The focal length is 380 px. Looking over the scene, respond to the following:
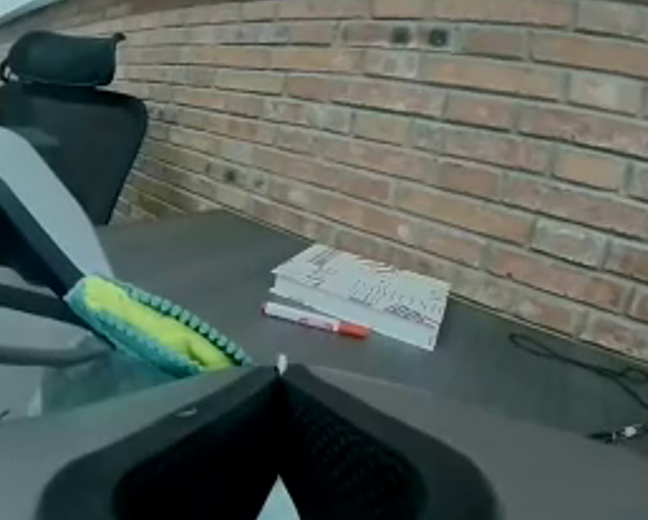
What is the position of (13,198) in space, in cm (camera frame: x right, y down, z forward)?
(-11.2, -1.8, 11.2)

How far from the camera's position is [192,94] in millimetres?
942

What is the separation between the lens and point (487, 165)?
0.599 meters

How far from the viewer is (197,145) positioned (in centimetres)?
96.8

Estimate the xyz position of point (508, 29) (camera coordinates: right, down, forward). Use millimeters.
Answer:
(311, -360, 518)

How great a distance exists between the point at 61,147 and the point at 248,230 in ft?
1.767

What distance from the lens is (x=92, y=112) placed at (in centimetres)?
79.4

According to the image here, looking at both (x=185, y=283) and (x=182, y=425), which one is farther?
(x=185, y=283)

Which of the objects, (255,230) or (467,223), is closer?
(467,223)

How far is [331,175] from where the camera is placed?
764mm

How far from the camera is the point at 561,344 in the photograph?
1.866ft

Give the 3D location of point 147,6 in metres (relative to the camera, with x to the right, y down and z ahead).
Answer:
(-0.581, -0.818, 0.986)

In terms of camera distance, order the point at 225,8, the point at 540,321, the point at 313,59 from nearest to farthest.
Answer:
1. the point at 540,321
2. the point at 313,59
3. the point at 225,8

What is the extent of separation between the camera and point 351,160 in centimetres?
73.3

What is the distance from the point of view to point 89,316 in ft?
0.372

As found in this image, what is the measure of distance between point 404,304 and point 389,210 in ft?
0.742

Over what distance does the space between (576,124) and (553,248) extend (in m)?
0.197

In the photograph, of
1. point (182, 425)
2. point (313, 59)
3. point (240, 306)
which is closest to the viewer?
point (182, 425)

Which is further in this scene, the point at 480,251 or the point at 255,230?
the point at 255,230

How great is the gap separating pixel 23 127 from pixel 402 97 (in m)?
0.957

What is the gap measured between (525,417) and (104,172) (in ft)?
3.103

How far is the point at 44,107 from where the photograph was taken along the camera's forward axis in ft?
2.571

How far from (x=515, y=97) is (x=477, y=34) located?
0.126 metres
